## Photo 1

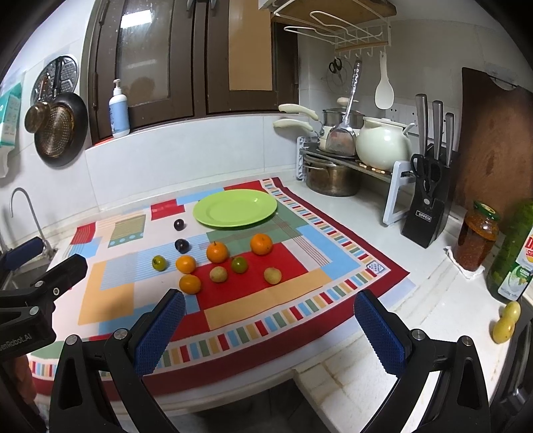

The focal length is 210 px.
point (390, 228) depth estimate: 45.8 centimeters
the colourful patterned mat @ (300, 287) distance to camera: 31.3 centimeters
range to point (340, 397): 15.8 centimeters
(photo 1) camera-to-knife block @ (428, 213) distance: 35.7 centimeters
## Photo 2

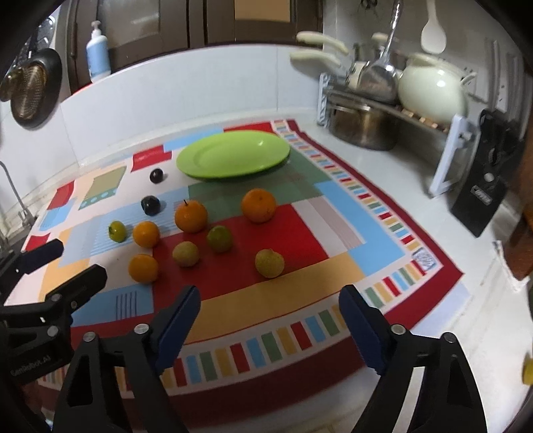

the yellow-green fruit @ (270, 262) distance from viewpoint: 18.3 centimeters
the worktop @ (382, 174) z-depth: 34.9 centimeters
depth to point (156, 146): 42.6 centimeters
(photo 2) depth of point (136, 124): 38.4 centimeters
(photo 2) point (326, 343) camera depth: 14.6 centimeters
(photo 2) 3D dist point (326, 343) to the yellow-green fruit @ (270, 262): 8.7 centimeters
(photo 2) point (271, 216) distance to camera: 23.7 centimeters
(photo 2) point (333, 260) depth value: 20.7 centimeters
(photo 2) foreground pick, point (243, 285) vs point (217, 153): Point (243, 285)
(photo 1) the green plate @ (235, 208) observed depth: 54.4 centimeters
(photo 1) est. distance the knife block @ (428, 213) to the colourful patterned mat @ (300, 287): 33.4 centimeters
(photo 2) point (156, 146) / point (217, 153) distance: 18.3 centimeters
